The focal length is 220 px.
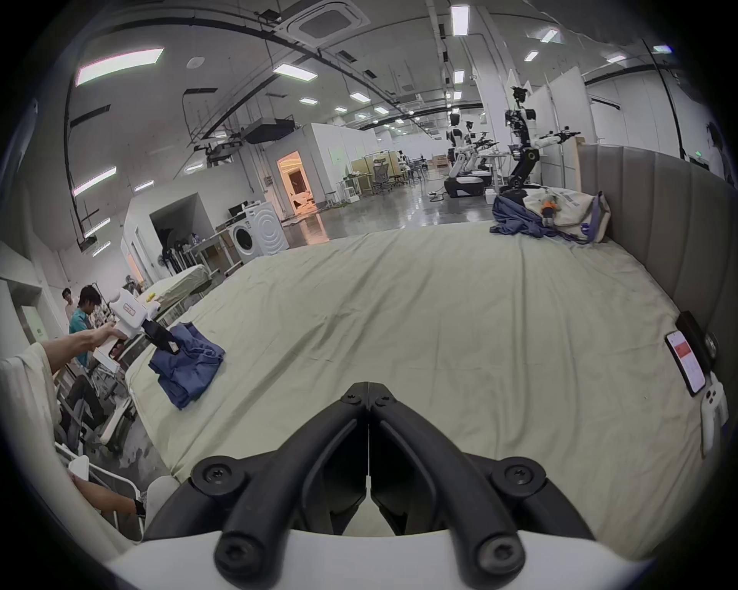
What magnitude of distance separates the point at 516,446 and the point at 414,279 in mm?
461

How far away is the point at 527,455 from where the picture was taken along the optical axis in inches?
6.59

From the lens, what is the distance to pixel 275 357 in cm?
44.8

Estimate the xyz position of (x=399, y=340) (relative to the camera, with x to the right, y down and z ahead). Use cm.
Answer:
(5.7, 8.5, 40.4)

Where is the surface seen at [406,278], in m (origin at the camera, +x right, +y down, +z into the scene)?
(0.103, -0.046, 0.595)

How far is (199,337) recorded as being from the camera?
0.50 m

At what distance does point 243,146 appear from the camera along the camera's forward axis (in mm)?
5641

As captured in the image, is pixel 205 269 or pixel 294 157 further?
pixel 294 157

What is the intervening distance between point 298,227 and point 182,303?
13.367 ft

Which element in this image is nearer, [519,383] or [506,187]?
[519,383]

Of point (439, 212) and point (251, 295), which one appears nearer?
point (251, 295)

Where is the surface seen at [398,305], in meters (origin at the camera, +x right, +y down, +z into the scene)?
(0.067, 0.022, 0.500)

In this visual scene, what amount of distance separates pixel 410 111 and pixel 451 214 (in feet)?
18.43

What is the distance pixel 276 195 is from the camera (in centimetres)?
694.3

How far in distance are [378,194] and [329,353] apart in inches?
249.88

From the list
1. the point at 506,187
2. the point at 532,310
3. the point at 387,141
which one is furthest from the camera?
the point at 387,141

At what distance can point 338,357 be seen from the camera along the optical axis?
1.332ft

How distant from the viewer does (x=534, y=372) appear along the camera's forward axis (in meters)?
0.26

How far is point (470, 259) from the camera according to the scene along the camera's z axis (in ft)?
1.96

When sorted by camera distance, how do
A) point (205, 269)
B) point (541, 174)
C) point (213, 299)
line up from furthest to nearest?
1. point (541, 174)
2. point (205, 269)
3. point (213, 299)

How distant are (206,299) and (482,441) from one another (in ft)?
4.21

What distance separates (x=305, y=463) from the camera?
5.1cm

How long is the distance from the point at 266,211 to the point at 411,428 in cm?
344.4
